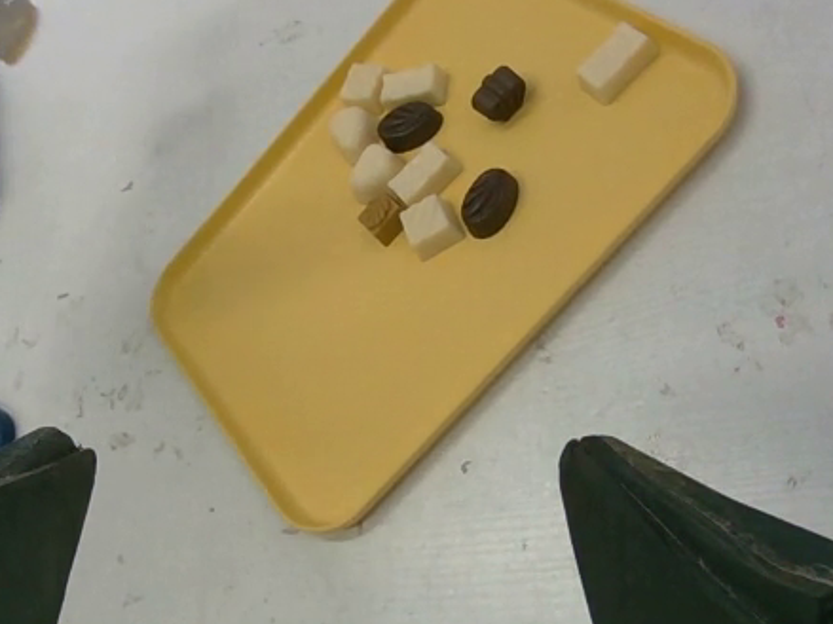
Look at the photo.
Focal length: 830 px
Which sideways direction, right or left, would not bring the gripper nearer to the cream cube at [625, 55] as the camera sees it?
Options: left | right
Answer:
left
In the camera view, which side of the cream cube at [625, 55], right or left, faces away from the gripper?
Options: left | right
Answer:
right
